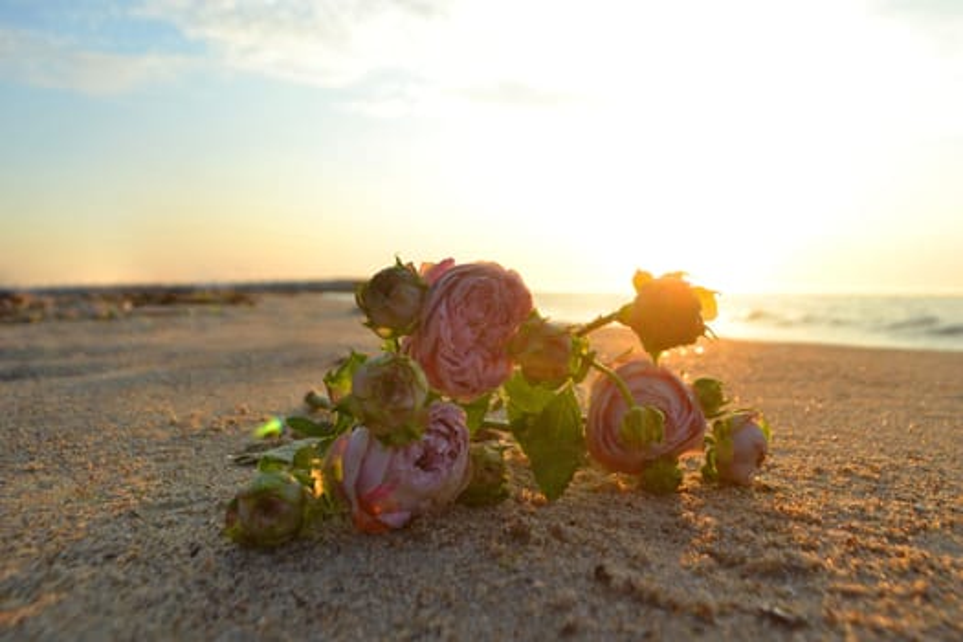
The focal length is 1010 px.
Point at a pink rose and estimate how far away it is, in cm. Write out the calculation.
Pixel: (400, 470)
Edges: (336, 494), (466, 446)
Apparent size = √((466 - 336)² + (494 - 446)²) = 139 px
Actual size ≈ 5.5 cm
Distance = focal length · actual size / apparent size = 1010 · 5.5 / 139 = 40.0 cm
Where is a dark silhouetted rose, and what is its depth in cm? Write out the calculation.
Pixel: (668, 312)
Edges: (619, 316), (714, 309)
Apparent size = √((714 - 619)² + (316 - 309)²) = 95 px
Actual size ≈ 4.0 cm
Distance = focal length · actual size / apparent size = 1010 · 4.0 / 95 = 42.5 cm
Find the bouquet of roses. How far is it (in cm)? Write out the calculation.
Pixel: (483, 391)
Edges: (259, 457), (718, 380)
Apparent size = √((718 - 259)² + (457 - 380)²) = 465 px
Actual size ≈ 19.0 cm
Distance = focal length · actual size / apparent size = 1010 · 19.0 / 465 = 41.3 cm
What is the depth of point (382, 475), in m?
0.393
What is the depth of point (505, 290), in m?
0.411
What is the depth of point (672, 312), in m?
0.416
